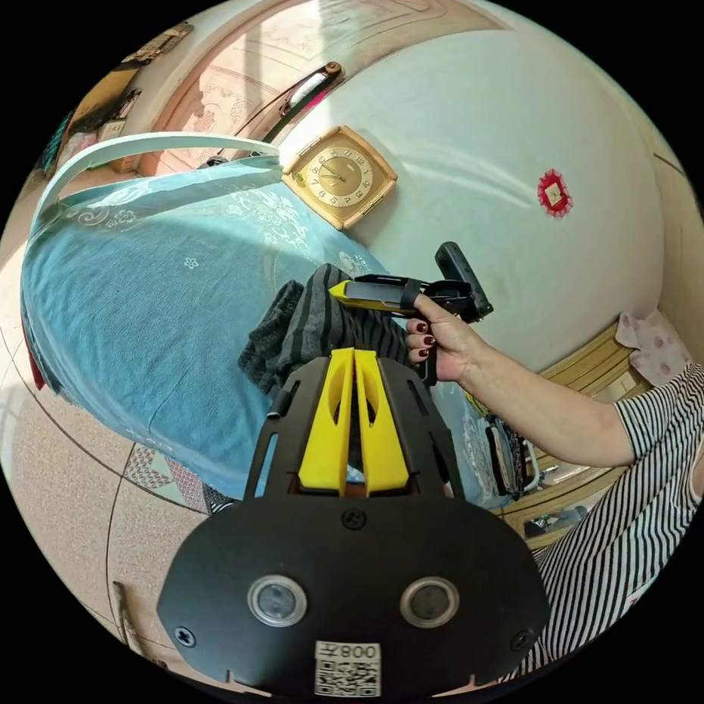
Question: Let me know the depth of the spot at (261, 412).
a: 39 centimetres
b: 27 centimetres
Answer: b

Question: So how far away from us is the spot at (227, 381) in this picture?
a: 140 centimetres
b: 45 centimetres
c: 80 centimetres
d: 26 centimetres
Answer: d

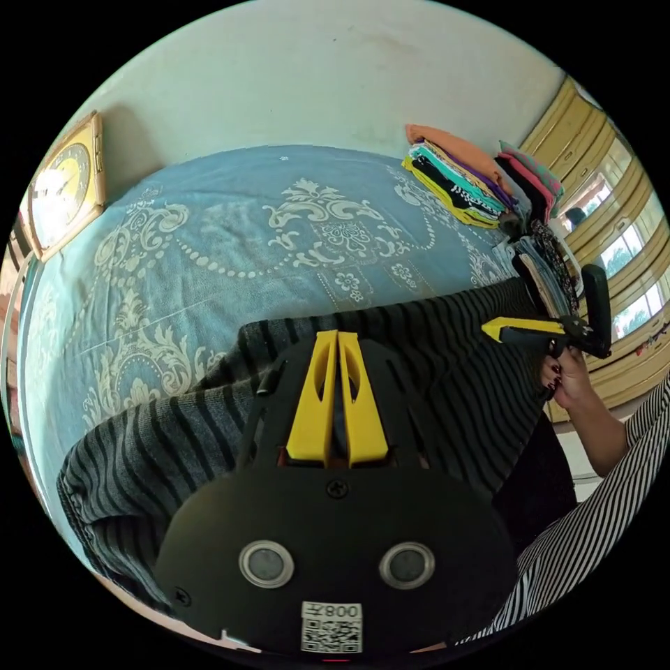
Question: Let me know the depth of the spot at (388, 243).
a: 12 centimetres
b: 22 centimetres
c: 40 centimetres
Answer: c

Question: So how far away from us is the spot at (277, 317) in this picture?
a: 130 centimetres
b: 28 centimetres
c: 60 centimetres
Answer: b

